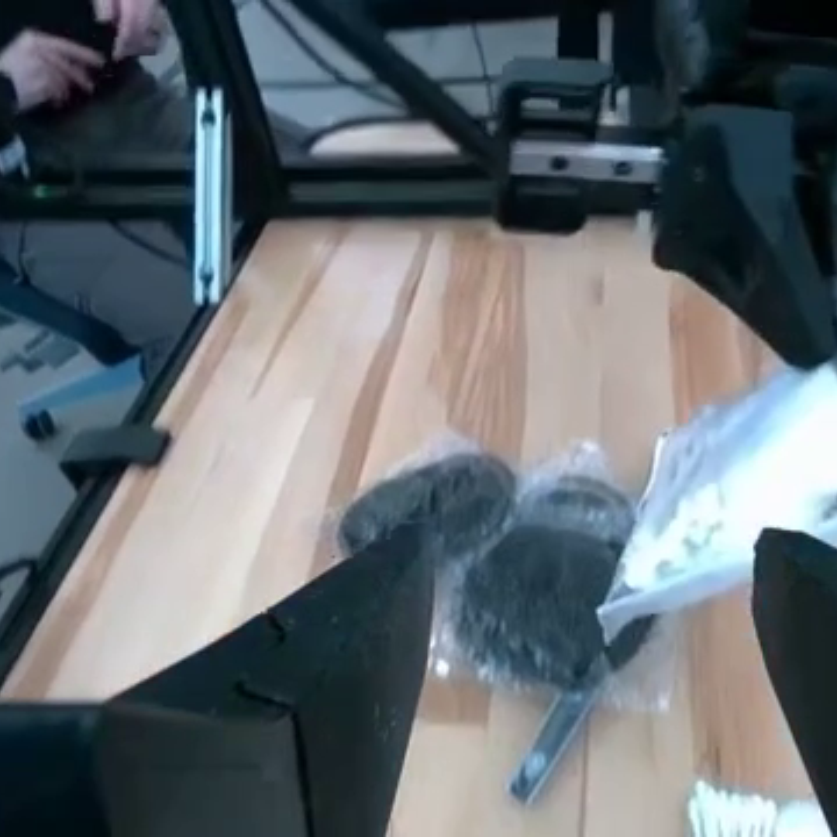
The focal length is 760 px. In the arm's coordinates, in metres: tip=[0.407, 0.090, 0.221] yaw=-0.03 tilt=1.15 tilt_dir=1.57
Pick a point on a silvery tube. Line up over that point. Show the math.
Silvery tube: pixel (556, 733)
Spot straight below the gripper: below the image
Gap right in the image ≈ -0.012 m
Gap up in the image ≈ 0.069 m
Image right, in the arm's axes = (cos(yaw), sin(yaw)) = (cos(-0.03), sin(-0.03)) = (1.000, -0.030)
Image up, in the arm's axes = (-sin(yaw), cos(yaw)) = (0.030, 1.000)
Move = gap right · image right + gap up · image up = -0.012 · (1.000, -0.030) + 0.069 · (0.030, 1.000) = (-0.010, 0.069) m
Target = tip + move = (0.407, 0.090) + (-0.010, 0.069) = (0.397, 0.159) m
Distance to move = √((-0.010)² + 0.069²) = 0.070 m
Lined up before moving (within 0.02 m)? 0.070 ≥ 0.02, so no
